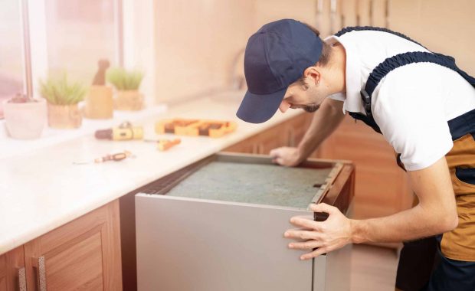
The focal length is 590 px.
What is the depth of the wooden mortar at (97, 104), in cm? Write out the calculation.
Edge pixels: (98, 85), (98, 119)
True span parallel to the image plane ≈ 12.9 cm
Apparent span = 119 − 85 = 34 px
Depth = focal length × true span / apparent span = 590 × 12.9 / 34 = 223.9 cm
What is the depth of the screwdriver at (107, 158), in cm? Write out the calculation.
Edge pixels: (75, 164), (131, 153)
True span parallel to the image plane ≈ 16.8 cm
Apparent span = √((131 − 75)² + (164 − 153)²) = 57 px
Depth = focal length × true span / apparent span = 590 × 16.8 / 57 = 173.9 cm
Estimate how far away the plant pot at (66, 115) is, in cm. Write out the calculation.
Edge pixels: (47, 116), (82, 116)
True span parallel to the image plane ≈ 12.1 cm
Apparent span = 82 − 47 = 35 px
Depth = focal length × true span / apparent span = 590 × 12.1 / 35 = 204.0 cm
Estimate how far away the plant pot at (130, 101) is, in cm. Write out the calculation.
Edge pixels: (113, 100), (144, 100)
True span parallel to the image plane ≈ 12.6 cm
Apparent span = 144 − 113 = 31 px
Depth = focal length × true span / apparent span = 590 × 12.6 / 31 = 239.8 cm
